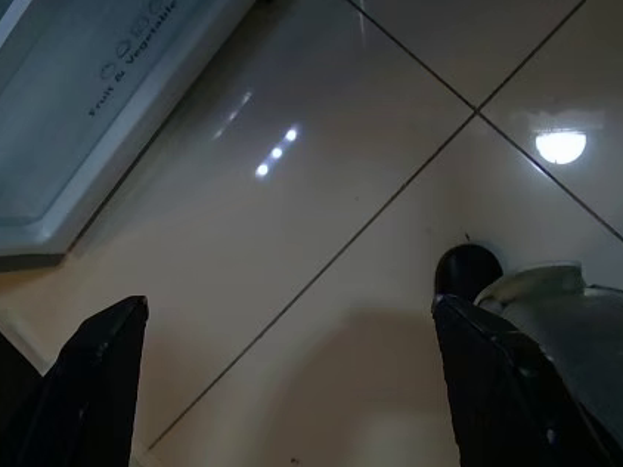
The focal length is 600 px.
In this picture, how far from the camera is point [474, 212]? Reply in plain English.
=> Looking through the camera, point [474, 212] is about 60.3 centimeters away.
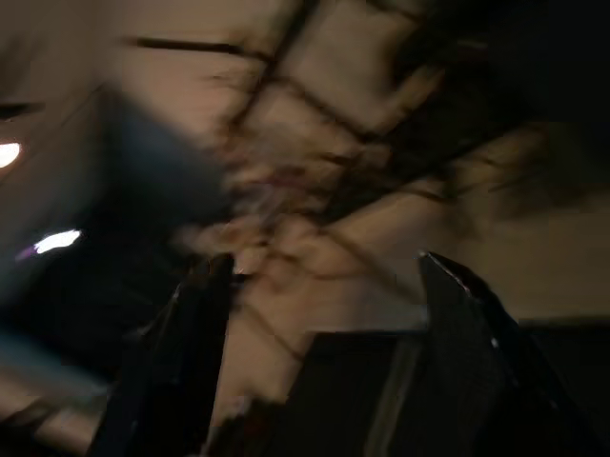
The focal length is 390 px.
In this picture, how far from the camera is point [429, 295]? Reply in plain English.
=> Looking through the camera, point [429, 295] is about 10.8 centimeters away.
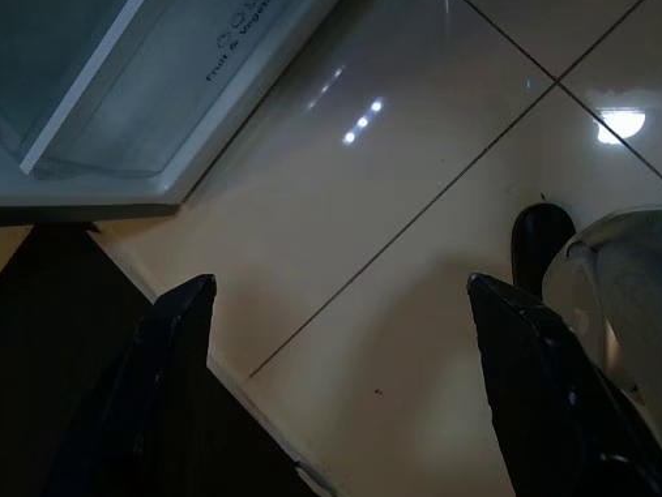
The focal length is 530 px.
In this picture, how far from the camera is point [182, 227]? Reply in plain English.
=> Looking through the camera, point [182, 227] is about 66.9 centimeters away.
